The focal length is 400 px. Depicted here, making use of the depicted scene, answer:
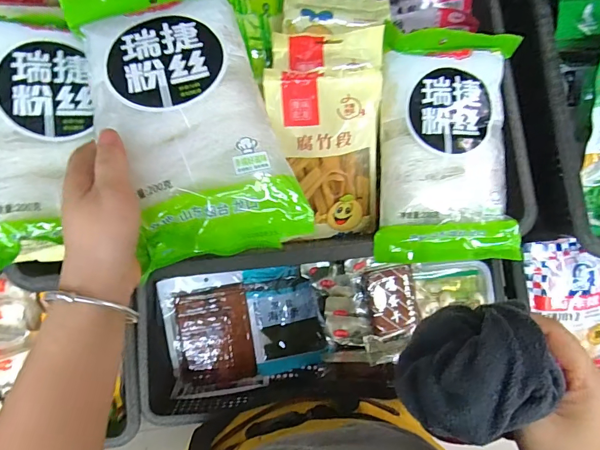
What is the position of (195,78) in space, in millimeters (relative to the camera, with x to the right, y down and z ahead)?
(-84, -117, 317)

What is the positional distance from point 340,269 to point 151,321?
1.023 feet

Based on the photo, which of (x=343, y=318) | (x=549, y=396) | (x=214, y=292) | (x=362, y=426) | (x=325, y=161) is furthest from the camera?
(x=214, y=292)

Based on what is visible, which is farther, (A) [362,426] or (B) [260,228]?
(A) [362,426]

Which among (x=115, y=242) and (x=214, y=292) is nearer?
(x=115, y=242)

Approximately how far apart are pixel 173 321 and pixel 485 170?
535mm

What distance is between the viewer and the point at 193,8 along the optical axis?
0.34 metres

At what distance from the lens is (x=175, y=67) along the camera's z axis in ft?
1.05

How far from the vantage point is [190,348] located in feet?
2.23

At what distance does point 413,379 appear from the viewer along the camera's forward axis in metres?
0.29

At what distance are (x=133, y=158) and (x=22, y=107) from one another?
14.7cm

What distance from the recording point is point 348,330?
2.025 feet

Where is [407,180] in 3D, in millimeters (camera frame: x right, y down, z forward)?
(114, -48, 422)

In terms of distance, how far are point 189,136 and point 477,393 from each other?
10.33 inches

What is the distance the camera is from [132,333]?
619 mm

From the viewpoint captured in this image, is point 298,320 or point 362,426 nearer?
point 362,426

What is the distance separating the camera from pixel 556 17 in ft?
1.52

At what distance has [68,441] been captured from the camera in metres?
0.26

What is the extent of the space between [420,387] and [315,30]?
37.0 cm

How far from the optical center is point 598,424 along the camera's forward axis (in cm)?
24.6

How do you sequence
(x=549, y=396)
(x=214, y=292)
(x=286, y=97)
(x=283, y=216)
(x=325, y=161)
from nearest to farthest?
1. (x=549, y=396)
2. (x=283, y=216)
3. (x=286, y=97)
4. (x=325, y=161)
5. (x=214, y=292)

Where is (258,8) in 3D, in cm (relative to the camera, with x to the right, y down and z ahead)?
(-4.8, -25.0, 45.9)

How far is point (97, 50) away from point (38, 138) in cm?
10.0
